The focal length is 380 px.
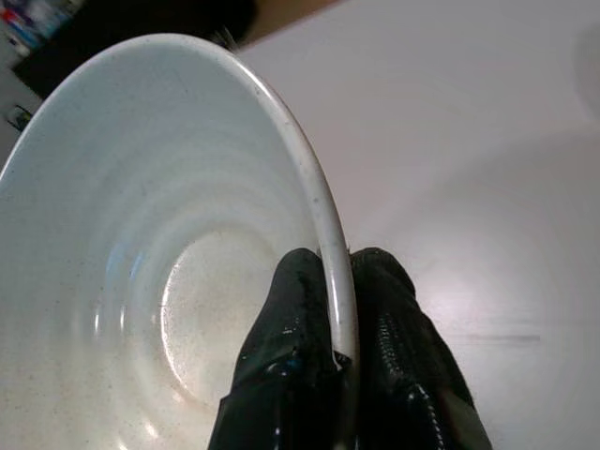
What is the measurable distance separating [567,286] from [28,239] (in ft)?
0.792

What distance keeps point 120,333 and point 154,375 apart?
0.024 metres

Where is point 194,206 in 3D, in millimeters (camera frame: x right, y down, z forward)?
(-38, -6, 138)

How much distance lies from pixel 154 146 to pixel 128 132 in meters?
0.010

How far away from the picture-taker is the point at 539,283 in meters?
0.191

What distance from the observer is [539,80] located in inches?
9.93

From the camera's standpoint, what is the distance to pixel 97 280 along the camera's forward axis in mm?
155

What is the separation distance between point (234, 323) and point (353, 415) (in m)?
0.072

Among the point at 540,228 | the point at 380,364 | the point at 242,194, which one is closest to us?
the point at 380,364

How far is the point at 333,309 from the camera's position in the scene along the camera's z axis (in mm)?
65

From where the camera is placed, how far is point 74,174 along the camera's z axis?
14.6 cm

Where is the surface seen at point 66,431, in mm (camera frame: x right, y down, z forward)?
(-85, 76, 138)

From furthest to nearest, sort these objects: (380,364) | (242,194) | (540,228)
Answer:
(540,228) → (242,194) → (380,364)

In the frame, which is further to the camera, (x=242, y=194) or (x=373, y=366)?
(x=242, y=194)

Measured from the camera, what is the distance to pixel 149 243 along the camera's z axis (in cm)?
15.0

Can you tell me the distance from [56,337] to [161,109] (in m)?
0.101

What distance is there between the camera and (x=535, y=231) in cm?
20.5

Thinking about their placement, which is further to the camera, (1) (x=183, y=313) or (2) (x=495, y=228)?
(2) (x=495, y=228)

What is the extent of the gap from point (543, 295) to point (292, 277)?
0.169 m

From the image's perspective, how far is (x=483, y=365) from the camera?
0.603 ft

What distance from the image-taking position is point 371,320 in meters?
0.067

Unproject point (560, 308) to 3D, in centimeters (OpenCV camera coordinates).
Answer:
(12.5, 4.2, 18.0)

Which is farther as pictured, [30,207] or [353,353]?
[30,207]
